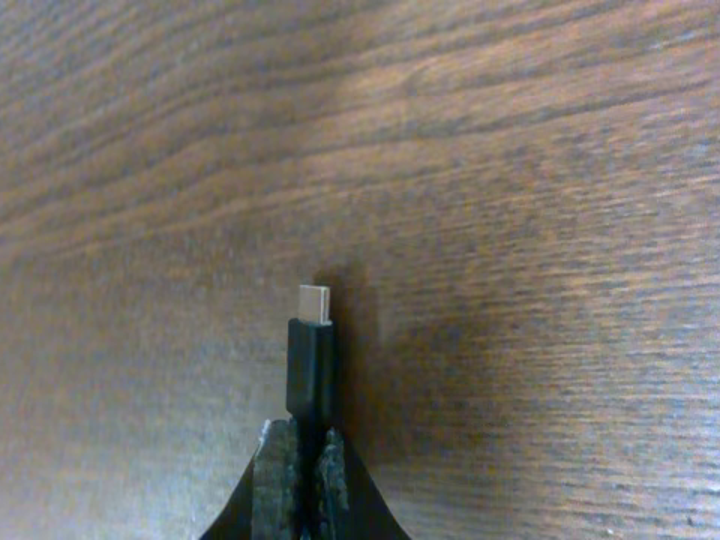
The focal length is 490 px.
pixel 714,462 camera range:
79 mm
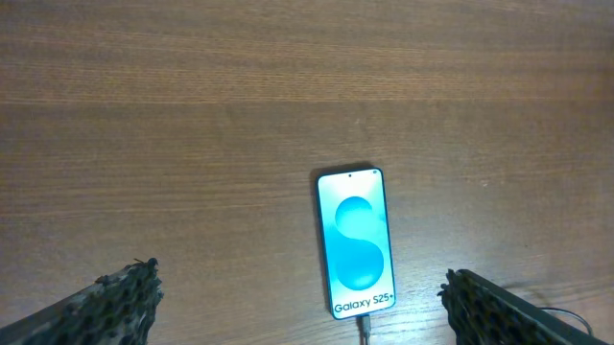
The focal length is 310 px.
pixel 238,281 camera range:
314 mm
